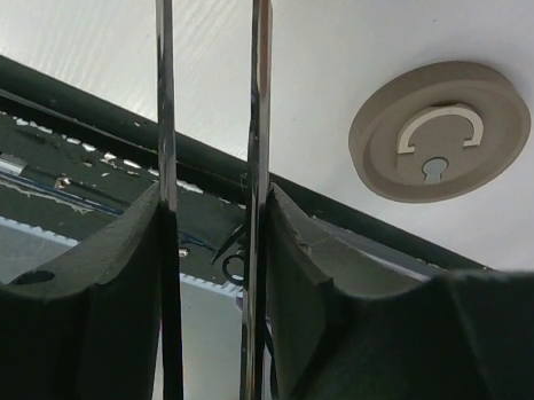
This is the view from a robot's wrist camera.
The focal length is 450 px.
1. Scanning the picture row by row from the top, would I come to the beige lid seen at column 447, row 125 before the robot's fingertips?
Yes.
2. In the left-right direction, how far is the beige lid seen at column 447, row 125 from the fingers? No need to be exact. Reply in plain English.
Lining my fingers up with the beige lid seen at column 447, row 125 takes a sideways move of 15 cm to the right.
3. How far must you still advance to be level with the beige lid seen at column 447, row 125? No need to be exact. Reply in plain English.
The beige lid seen at column 447, row 125 lies ahead of the gripper tips, along the gripper axis, by 11 cm.
